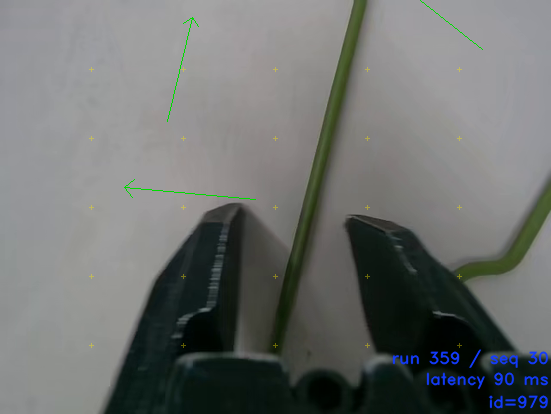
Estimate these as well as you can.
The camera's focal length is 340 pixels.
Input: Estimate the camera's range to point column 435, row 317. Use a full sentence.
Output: Point column 435, row 317 lies at roughly 6 cm from the camera.
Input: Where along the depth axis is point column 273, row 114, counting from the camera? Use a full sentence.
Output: Measured from the camera, point column 273, row 114 is 11 cm away.
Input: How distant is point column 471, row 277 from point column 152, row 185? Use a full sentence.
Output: The actual distance between point column 152, row 185 and point column 471, row 277 is close to 10 cm.
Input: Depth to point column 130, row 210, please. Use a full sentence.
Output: Seen from the camera, point column 130, row 210 lies at a depth of 11 cm.
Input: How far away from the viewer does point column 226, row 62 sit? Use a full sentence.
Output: Measured from the camera, point column 226, row 62 is 11 cm away.
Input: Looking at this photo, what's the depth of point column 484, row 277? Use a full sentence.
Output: The camera's distance to point column 484, row 277 comes out to 10 cm.
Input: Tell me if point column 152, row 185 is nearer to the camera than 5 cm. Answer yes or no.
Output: no
